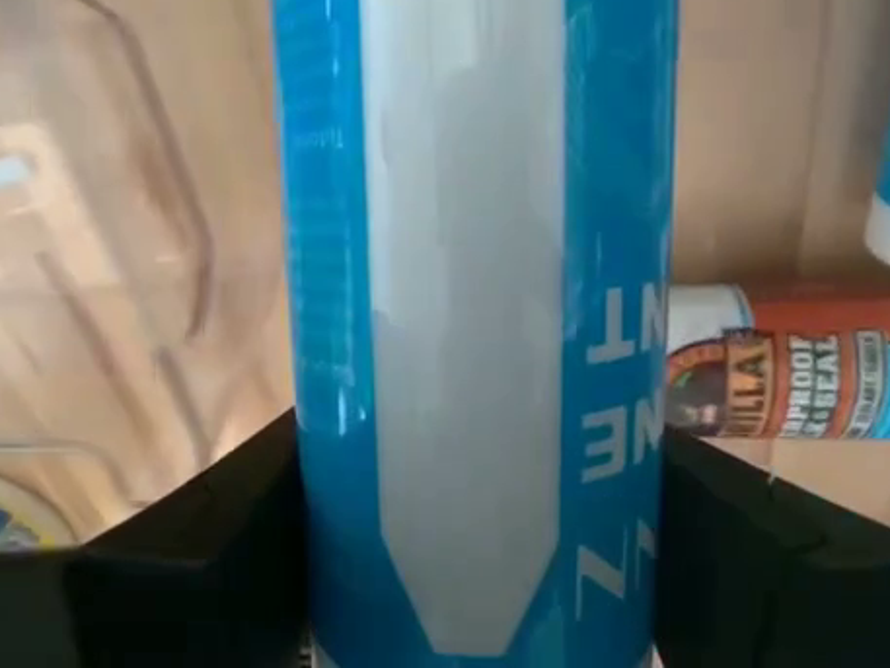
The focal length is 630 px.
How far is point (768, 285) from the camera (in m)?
0.194
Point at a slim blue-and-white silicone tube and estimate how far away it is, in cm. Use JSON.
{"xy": [476, 76], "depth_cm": 5.9}
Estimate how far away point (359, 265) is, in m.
0.065
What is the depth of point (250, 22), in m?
0.191
